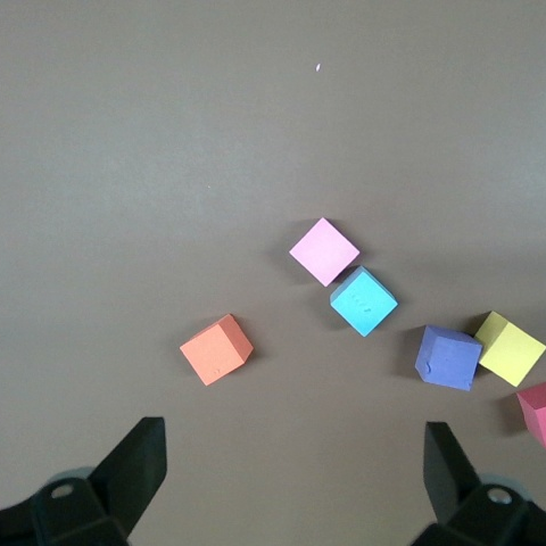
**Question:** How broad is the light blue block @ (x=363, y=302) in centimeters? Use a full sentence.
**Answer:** The width of the light blue block @ (x=363, y=302) is 6.8 cm.

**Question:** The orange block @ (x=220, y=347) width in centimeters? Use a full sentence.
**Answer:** From the image, the width of the orange block @ (x=220, y=347) is estimated at 7.6 cm.

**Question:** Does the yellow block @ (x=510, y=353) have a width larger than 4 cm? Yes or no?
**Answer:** yes

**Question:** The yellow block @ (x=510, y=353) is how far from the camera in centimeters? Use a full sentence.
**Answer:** The camera's distance to the yellow block @ (x=510, y=353) comes out to 55.1 cm.

